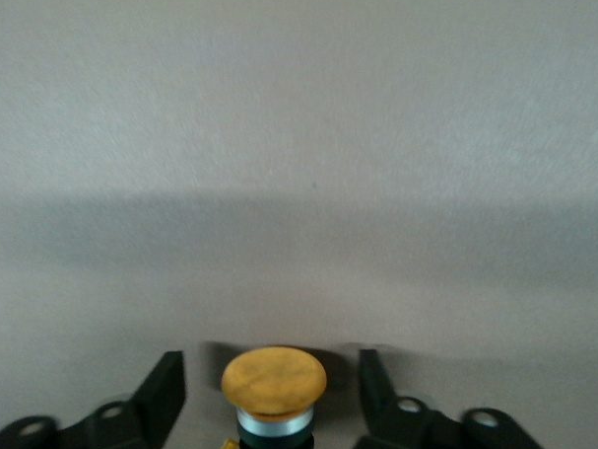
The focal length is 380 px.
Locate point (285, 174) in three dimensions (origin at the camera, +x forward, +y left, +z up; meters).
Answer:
(0.154, 0.006, 0.020)

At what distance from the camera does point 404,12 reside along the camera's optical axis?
14.7cm

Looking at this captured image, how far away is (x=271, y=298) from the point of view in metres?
0.17

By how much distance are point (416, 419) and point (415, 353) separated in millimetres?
58

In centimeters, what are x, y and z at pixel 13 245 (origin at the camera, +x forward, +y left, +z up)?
(17.0, 12.9, -0.9)

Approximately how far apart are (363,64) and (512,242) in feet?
0.30

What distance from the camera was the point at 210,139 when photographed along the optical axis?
0.508 feet

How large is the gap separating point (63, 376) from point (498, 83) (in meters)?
0.23

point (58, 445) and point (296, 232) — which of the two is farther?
point (296, 232)

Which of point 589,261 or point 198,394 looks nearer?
point 589,261

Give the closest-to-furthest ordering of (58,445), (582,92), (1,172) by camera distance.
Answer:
(58,445) → (582,92) → (1,172)

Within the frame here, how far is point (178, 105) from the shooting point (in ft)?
0.51

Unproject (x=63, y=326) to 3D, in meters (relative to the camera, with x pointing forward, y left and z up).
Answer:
(0.177, 0.111, -0.048)

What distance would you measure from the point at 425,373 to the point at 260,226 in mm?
93

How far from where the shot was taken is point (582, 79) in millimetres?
143

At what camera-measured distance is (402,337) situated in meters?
0.16

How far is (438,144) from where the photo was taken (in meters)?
0.15

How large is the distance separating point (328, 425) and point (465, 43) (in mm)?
166

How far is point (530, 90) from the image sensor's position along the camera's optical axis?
0.14 metres

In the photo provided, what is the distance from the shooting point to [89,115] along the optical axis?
159mm

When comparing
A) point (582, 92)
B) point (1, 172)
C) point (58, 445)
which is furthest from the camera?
point (1, 172)

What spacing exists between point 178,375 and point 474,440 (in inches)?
4.06

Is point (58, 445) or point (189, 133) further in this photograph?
point (189, 133)
